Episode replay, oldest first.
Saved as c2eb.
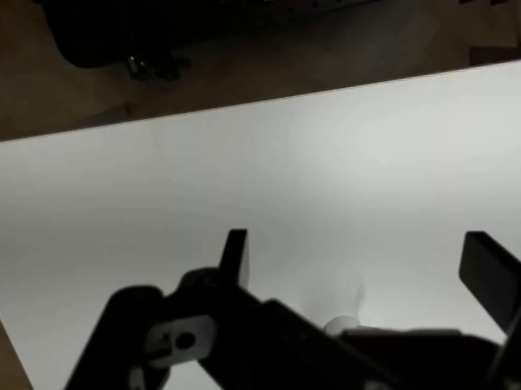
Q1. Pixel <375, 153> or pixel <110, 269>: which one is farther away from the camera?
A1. pixel <110, 269>

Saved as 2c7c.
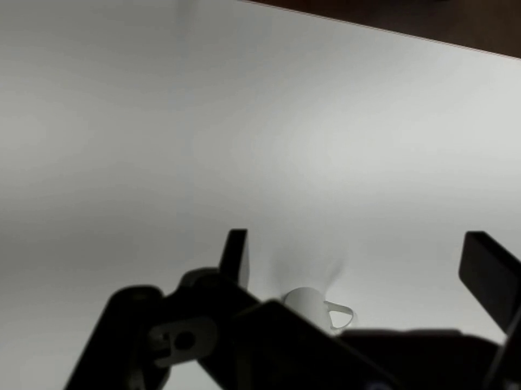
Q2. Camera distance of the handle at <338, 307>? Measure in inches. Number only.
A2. 26

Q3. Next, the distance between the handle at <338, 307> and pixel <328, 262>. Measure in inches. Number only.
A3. 3

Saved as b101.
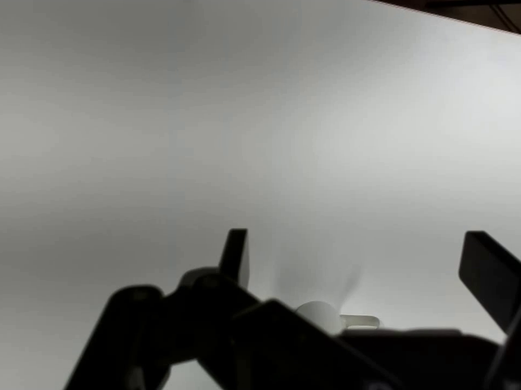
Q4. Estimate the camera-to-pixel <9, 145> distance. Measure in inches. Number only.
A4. 21

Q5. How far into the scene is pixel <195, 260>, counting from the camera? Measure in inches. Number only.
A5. 21

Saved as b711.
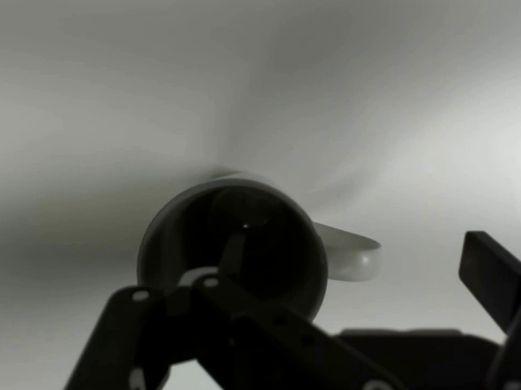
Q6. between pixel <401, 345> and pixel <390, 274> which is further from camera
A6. pixel <390, 274>

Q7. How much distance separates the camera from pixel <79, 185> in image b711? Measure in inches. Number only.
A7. 12

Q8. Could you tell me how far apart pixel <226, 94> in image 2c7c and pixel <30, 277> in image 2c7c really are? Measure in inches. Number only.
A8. 17

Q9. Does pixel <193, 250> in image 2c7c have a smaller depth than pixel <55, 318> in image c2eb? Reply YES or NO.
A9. YES

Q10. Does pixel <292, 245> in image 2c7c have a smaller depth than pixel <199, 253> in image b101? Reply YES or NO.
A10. NO

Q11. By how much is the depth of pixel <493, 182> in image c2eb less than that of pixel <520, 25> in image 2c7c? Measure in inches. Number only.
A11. 29

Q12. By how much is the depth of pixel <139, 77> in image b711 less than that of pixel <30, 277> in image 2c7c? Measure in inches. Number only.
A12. 15

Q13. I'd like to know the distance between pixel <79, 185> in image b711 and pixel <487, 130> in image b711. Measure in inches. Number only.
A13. 12

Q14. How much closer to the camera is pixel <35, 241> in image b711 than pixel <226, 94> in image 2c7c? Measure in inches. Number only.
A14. 9

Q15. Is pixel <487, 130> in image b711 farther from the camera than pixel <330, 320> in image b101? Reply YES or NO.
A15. NO

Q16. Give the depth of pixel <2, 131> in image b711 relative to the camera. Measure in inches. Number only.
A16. 11

